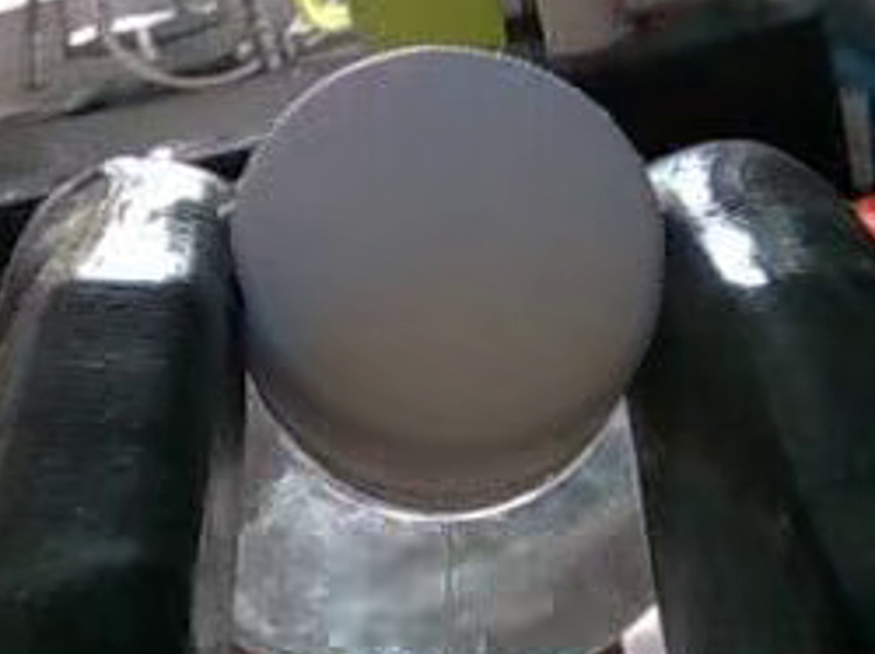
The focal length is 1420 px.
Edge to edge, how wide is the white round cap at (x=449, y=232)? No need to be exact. 3 cm.
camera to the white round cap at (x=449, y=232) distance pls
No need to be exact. 9 cm.
